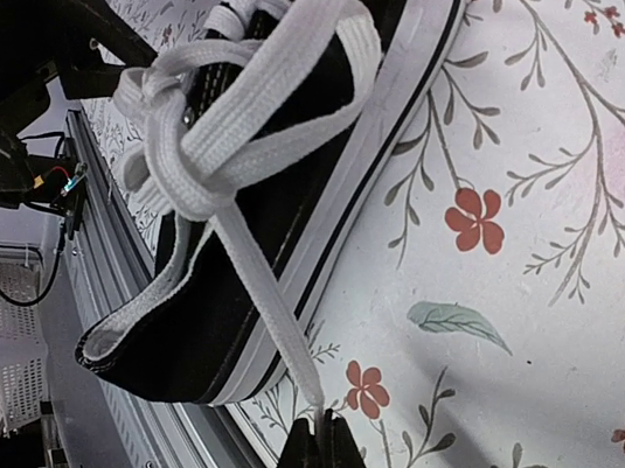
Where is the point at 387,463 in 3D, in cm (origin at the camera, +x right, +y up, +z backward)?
(2.4, -7.3, -11.1)

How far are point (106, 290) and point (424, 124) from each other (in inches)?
12.13

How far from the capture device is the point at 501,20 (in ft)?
0.307

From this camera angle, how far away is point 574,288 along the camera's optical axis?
7.9 cm

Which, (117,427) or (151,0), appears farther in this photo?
(151,0)

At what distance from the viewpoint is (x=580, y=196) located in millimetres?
79

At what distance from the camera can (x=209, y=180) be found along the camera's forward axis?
81 millimetres

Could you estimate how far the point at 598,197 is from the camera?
0.076 meters

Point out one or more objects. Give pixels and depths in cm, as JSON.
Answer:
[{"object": "knot", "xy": [192, 168], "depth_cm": 7.8}]

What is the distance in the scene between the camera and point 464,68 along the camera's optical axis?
0.103 meters

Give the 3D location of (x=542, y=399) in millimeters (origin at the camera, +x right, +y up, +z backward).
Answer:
(57, -41, -81)

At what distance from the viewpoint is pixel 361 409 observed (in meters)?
0.120

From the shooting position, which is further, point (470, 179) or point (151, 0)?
point (151, 0)

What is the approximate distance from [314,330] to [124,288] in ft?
0.674

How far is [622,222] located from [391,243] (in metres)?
0.066

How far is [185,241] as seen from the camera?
0.406ft

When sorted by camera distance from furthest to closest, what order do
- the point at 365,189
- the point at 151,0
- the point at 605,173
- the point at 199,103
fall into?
the point at 151,0, the point at 365,189, the point at 199,103, the point at 605,173
